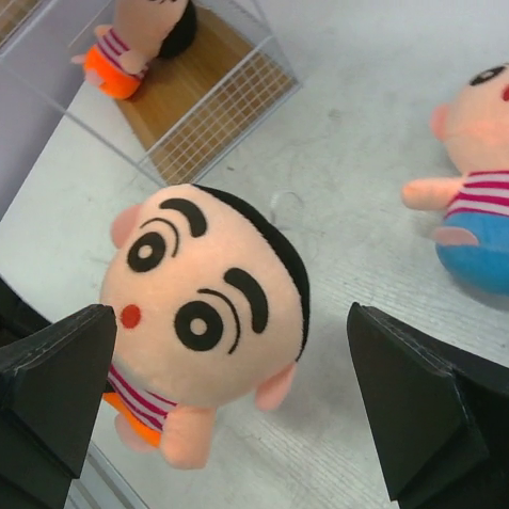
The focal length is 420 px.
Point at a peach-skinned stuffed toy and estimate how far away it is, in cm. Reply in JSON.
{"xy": [505, 239], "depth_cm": 26.3}
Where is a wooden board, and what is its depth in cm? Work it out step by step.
Position in the image: (175, 85)
Edge pixels: (149, 155), (249, 43)
Size in the image = sqrt((249 - 149)**2 + (155 - 43)**2) = 150 px
Actual size ~ 19.0 cm
Distance from the camera = focal length * actual size / size in the image = 420 * 19.0 / 150 = 53.2 cm
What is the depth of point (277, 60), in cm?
49.1
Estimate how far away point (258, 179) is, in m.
0.465
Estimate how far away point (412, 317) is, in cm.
34.2
